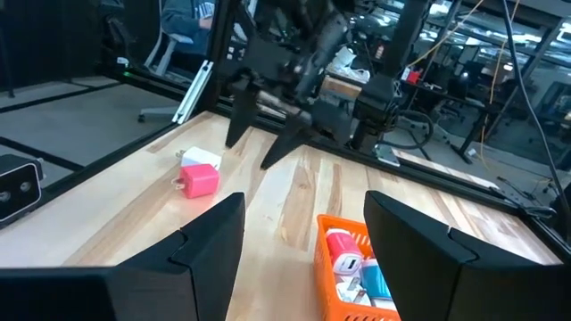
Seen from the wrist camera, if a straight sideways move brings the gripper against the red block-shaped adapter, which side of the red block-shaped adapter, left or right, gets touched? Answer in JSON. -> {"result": "right"}
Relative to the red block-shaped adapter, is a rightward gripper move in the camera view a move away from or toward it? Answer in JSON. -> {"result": "away from"}
